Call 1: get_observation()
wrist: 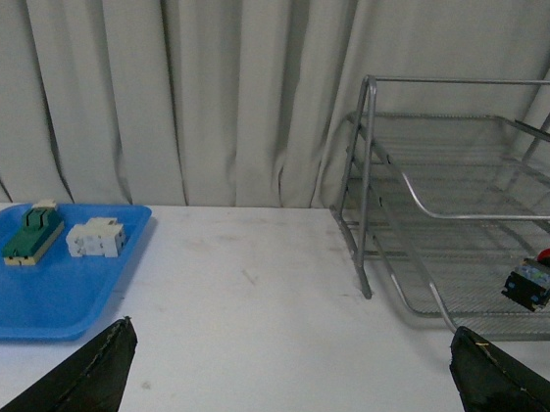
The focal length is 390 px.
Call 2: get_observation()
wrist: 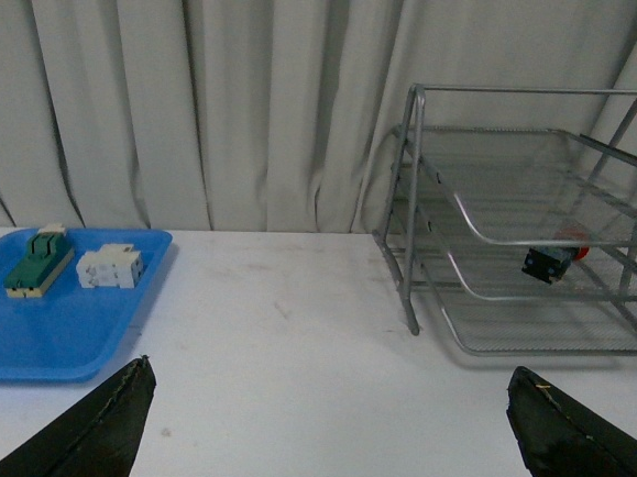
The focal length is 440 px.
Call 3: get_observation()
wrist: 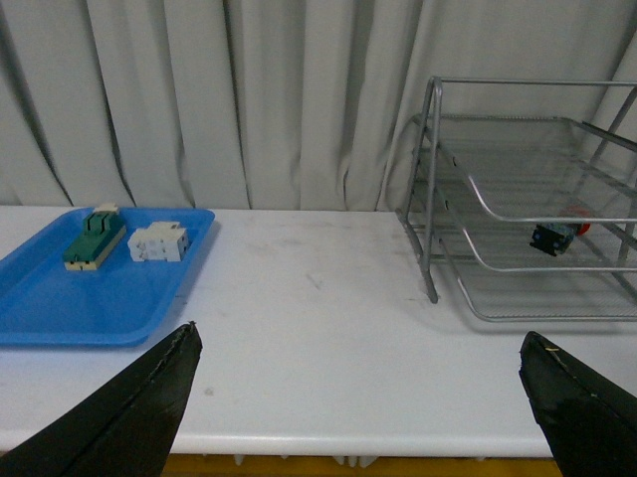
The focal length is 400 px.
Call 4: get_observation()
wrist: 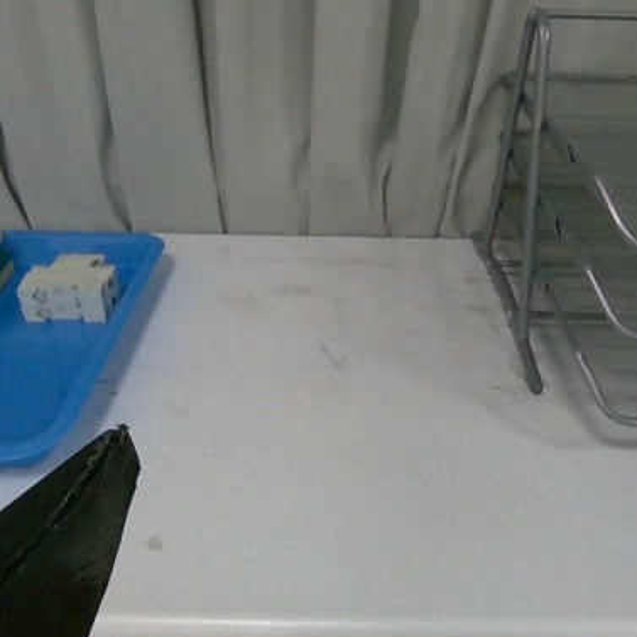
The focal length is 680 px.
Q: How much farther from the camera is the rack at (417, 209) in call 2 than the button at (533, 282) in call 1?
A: 20 cm.
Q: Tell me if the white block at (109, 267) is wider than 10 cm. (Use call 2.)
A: No.
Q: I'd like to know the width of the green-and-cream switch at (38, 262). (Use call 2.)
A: 6 cm.
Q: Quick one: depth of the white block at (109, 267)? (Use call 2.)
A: 58 cm.
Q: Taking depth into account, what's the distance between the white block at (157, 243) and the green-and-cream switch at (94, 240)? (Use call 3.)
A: 10 cm.
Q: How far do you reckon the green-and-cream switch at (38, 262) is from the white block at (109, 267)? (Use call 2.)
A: 10 cm.
